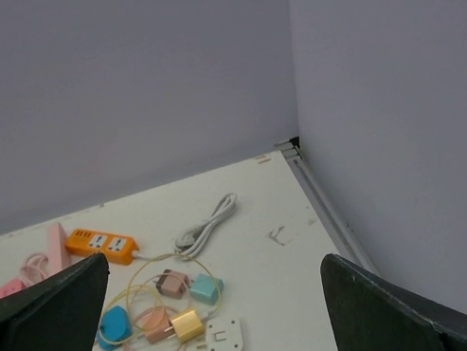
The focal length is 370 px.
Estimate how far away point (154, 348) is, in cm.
59.2
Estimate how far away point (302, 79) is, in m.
0.766
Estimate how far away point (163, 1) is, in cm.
66.6
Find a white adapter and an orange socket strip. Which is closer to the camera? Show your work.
White adapter: pixel (224, 337), depth ≈ 56.5 cm
Orange socket strip: pixel (100, 243), depth ≈ 75.1 cm
Compare the depths: 56.5 < 75.1
Answer: white adapter
